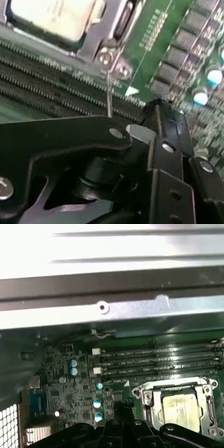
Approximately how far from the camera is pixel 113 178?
11.1 cm

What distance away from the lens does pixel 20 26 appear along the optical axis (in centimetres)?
19.5

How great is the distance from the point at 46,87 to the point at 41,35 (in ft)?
0.109

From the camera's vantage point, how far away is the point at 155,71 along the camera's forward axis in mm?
200

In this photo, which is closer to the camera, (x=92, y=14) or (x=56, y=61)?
(x=92, y=14)

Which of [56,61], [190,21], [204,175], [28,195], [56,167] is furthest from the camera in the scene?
[56,61]

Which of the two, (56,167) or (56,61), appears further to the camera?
(56,61)

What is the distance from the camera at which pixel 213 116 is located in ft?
0.683

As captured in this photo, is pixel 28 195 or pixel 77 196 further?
pixel 77 196

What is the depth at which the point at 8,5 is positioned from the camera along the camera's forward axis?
0.189 metres

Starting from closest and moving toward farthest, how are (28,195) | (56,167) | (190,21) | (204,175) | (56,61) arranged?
1. (28,195)
2. (56,167)
3. (204,175)
4. (190,21)
5. (56,61)

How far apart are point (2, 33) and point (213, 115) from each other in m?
0.130

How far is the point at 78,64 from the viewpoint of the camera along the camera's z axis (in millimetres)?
204

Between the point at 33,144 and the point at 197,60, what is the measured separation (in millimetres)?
126

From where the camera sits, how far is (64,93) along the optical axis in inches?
8.50

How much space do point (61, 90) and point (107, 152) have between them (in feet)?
0.377

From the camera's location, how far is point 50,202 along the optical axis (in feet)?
0.344

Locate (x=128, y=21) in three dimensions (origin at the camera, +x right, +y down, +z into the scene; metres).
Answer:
(0.009, -0.046, 0.184)

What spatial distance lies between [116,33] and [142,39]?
15 millimetres

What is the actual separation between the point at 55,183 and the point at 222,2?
4.98 inches

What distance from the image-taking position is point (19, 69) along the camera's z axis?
21.3 centimetres

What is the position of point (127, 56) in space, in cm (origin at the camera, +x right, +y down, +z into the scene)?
(0.9, -3.0, 19.9)

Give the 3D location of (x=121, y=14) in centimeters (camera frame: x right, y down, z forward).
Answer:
(0.5, -4.9, 18.2)
